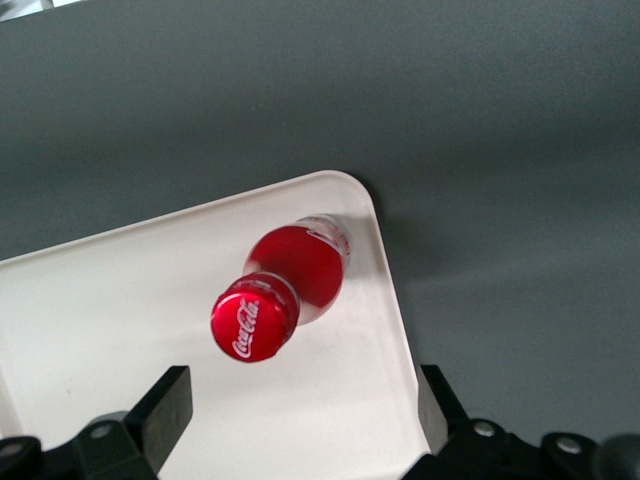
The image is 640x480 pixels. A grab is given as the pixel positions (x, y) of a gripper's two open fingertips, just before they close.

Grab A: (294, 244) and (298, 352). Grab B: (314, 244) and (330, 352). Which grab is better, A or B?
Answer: A

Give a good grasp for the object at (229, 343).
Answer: [[222, 260], [315, 339]]

